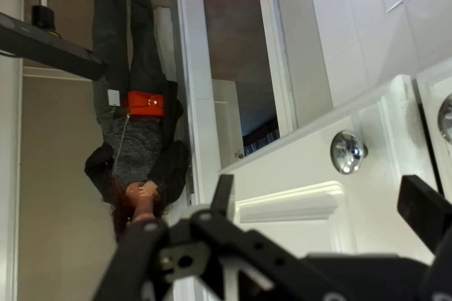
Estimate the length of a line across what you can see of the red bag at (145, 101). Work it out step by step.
Physical span ≈ 11.8 cm
Edges: (145, 115), (146, 93)
Span in the image = √((146 - 145)² + (115 - 93)²) = 22 px
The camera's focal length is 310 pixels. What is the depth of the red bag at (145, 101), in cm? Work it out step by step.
Depth = focal length × physical span / span in the image = 310 × 11.8 / 22 = 166.3 cm
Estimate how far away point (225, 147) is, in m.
3.26
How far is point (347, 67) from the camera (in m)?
0.69
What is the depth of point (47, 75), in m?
2.76
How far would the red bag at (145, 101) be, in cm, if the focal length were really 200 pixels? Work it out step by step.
Depth = focal length × physical span / span in the image = 200 × 11.8 / 22 = 107.3 cm
